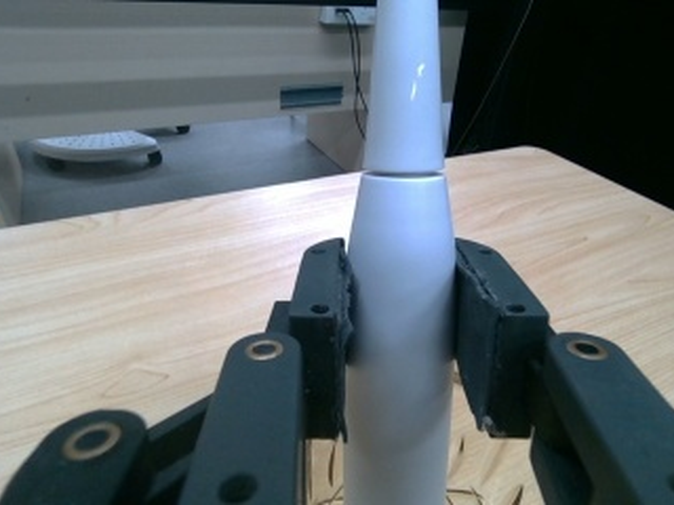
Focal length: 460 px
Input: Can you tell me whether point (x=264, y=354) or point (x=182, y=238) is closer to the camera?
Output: point (x=264, y=354)
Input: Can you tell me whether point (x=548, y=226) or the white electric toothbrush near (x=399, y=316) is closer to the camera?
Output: the white electric toothbrush near (x=399, y=316)
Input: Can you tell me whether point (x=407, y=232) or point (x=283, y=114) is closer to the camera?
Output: point (x=407, y=232)
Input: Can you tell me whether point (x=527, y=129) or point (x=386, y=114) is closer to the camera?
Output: point (x=386, y=114)
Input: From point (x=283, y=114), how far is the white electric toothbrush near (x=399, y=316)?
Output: 1.389 metres
